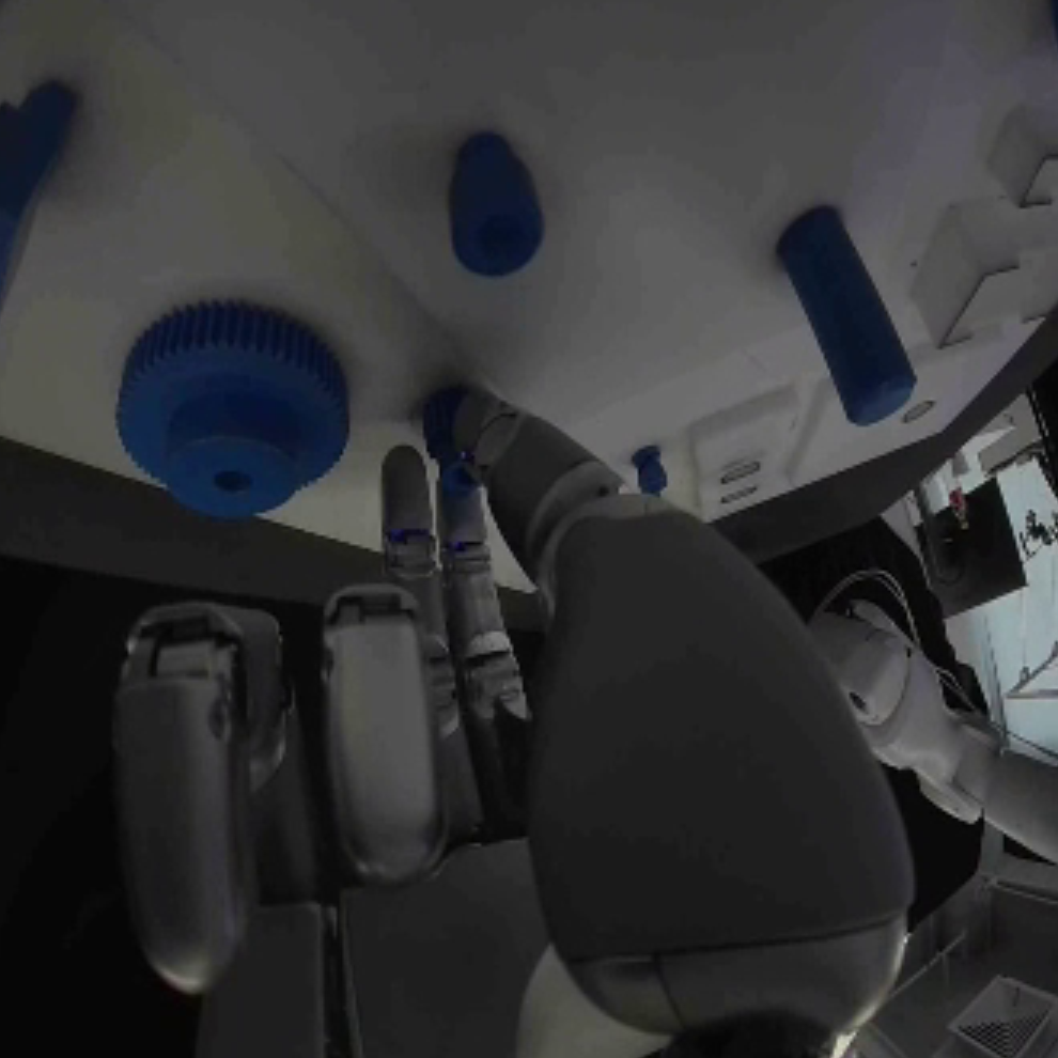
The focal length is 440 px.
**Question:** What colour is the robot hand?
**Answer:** The robot hand is grey.

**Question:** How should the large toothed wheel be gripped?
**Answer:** Grip it by its smooth central hub to keep pressure off the teeth.

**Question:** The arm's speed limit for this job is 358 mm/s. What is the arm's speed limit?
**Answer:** The arm's speed limit is 358 mm/s.

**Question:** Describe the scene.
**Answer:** A grey robotic hand reaches toward a pale work surface and pinches a small blue part between its thumb and fingers. Several other blue parts, including a toothed wheel and a cylinder, are spread over the surface. Another robot arm and a brighter area of the room are visible on the right.

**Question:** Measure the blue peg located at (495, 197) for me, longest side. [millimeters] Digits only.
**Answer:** 18

